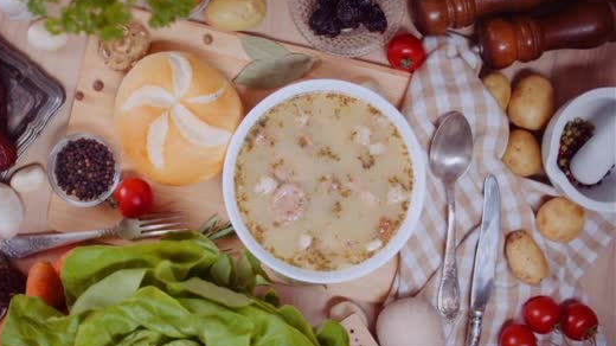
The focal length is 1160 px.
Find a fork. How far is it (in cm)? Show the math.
Pixel: (114, 231)
Edge pixels: (0, 248), (183, 219)
Size in the image = sqrt((183 - 0)**2 + (248 - 219)**2) = 185 px
Actual size ~ 17.0 cm
Distance from the camera = focal length * actual size / size in the image = 1160 * 17.0 / 185 = 106.6 cm
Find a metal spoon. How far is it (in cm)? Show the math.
Pixel: (448, 172)
Edge pixels: (448, 316), (453, 113)
Size in the image = sqrt((453 - 448)**2 + (316 - 113)**2) = 203 px
Actual size ~ 18.8 cm
Distance from the camera = focal length * actual size / size in the image = 1160 * 18.8 / 203 = 107.4 cm
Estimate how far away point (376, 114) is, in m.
1.057
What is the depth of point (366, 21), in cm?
106.1
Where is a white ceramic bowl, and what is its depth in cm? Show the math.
Pixel: (391, 243)
Edge pixels: (325, 281), (329, 79)
Size in the image = sqrt((329 - 325)**2 + (281 - 79)**2) = 202 px
Actual size ~ 18.1 cm
Distance from the camera = focal length * actual size / size in the image = 1160 * 18.1 / 202 = 103.9 cm
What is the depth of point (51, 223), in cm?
108.6
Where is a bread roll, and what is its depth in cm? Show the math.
Pixel: (175, 117)
Edge pixels: (165, 52), (187, 184)
Size in the image = sqrt((187 - 165)**2 + (184 - 52)**2) = 134 px
Actual size ~ 11.8 cm
Distance from the camera = focal length * actual size / size in the image = 1160 * 11.8 / 134 = 102.1 cm
